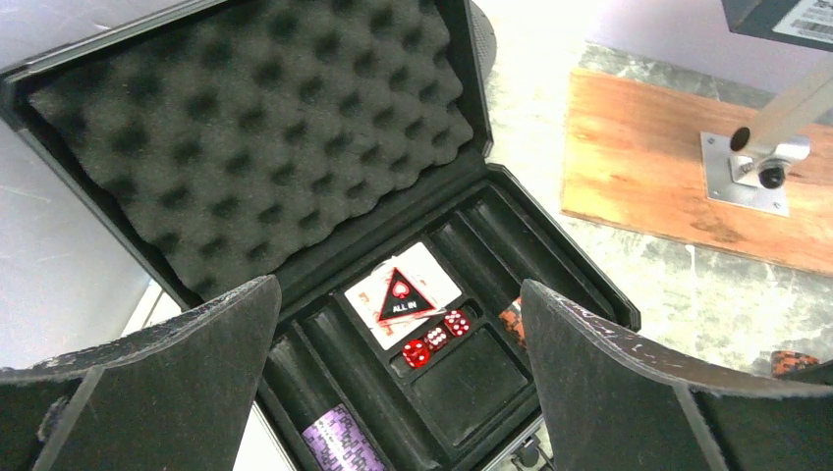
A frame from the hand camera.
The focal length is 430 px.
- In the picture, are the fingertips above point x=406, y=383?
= yes
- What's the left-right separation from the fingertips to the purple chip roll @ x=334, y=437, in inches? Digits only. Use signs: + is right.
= -2.3
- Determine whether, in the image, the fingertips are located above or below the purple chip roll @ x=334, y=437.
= above
